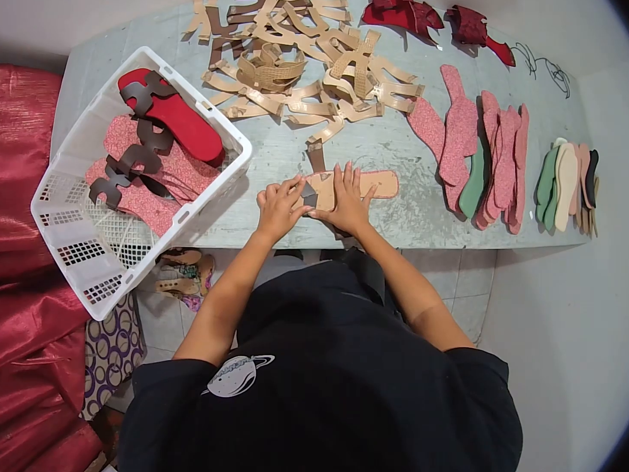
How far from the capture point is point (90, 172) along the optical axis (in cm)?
37.8

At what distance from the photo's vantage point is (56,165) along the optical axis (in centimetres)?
34.8

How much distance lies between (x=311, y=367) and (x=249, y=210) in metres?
0.402

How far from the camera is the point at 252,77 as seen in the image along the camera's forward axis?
1.503 feet

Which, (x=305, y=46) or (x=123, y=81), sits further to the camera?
(x=305, y=46)

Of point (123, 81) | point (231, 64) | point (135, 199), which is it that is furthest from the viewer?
point (231, 64)

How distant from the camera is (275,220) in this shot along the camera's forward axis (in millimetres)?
494

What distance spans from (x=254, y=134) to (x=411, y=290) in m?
0.429

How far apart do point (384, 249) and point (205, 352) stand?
31.2 cm

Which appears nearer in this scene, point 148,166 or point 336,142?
point 148,166

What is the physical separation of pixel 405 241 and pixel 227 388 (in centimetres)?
48.4

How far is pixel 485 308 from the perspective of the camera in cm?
138.9

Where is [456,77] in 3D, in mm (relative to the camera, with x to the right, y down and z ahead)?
(392, -398, 528)

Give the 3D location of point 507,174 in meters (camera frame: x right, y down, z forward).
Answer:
(0.479, -0.141, 0.509)

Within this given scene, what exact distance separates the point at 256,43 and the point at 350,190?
0.398 metres

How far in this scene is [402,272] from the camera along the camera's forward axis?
1.267 ft

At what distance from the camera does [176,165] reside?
421mm

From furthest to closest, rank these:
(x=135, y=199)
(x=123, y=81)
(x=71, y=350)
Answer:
(x=71, y=350)
(x=135, y=199)
(x=123, y=81)

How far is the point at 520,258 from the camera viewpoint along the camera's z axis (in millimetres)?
1381

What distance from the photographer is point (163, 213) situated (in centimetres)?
48.1

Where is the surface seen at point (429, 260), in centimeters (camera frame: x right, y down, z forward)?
(63.2, 13.3, 134.4)

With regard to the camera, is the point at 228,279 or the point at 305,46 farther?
the point at 305,46

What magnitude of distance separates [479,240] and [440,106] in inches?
13.45
